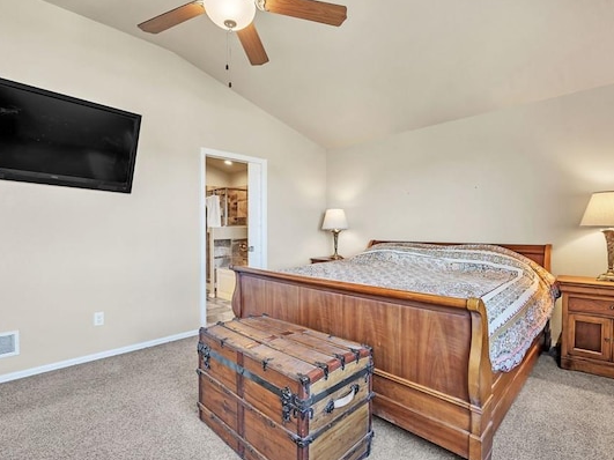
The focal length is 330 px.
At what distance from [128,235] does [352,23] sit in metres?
2.79

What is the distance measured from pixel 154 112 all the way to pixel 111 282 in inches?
68.1

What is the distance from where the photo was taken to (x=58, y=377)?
274 centimetres

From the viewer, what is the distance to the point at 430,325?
168cm

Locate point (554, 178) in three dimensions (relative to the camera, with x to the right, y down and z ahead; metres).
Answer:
(2.39, -0.50, 3.15)

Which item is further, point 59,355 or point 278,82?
point 278,82

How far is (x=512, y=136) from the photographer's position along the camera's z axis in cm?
339

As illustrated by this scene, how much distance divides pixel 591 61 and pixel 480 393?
2.86 m

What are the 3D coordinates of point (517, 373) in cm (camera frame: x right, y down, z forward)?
(135, 92, 208)

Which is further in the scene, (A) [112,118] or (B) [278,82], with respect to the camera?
(B) [278,82]

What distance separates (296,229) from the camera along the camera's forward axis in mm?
4808

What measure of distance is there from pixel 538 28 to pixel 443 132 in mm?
1523

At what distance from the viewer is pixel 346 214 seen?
16.2 ft

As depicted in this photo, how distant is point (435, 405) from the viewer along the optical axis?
1658 mm

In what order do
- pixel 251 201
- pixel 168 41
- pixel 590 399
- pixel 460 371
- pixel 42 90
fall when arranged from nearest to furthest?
pixel 460 371 < pixel 590 399 < pixel 42 90 < pixel 168 41 < pixel 251 201

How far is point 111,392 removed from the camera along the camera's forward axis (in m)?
2.47

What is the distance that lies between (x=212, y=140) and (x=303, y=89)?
1.20m

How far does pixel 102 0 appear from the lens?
279cm

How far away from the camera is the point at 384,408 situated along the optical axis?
73.6 inches

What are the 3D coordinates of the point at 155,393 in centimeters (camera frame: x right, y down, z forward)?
(-109, 119, 244)

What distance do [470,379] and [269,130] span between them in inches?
150

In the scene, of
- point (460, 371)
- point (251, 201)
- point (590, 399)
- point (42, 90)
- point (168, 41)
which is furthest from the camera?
point (251, 201)
